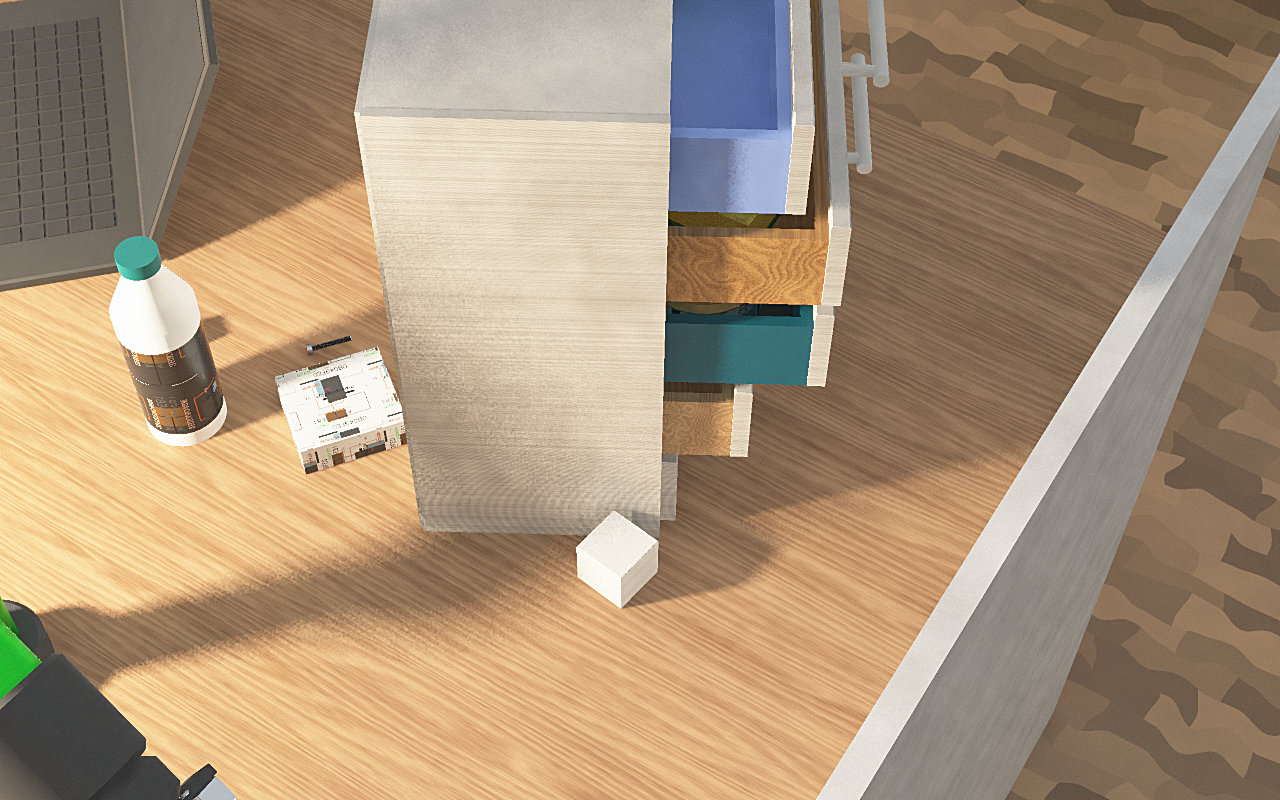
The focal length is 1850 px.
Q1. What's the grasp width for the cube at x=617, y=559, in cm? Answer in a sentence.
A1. It's about 6 centimeters across.

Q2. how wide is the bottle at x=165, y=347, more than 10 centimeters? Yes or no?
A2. no

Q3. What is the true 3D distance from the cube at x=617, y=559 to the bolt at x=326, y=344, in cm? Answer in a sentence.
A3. They're about 32 centimeters apart.

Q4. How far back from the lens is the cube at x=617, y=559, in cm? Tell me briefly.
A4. Approximately 130 centimeters.

